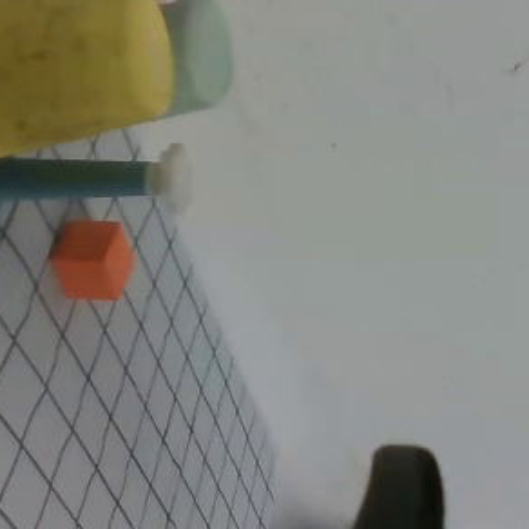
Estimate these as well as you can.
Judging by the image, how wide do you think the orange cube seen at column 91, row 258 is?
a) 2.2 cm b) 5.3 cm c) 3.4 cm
b
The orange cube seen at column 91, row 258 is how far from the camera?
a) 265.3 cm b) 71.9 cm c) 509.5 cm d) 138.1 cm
b
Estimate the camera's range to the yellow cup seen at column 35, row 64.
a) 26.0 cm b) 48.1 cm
b
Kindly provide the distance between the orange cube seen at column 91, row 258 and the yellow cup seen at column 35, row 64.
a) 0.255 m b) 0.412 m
a
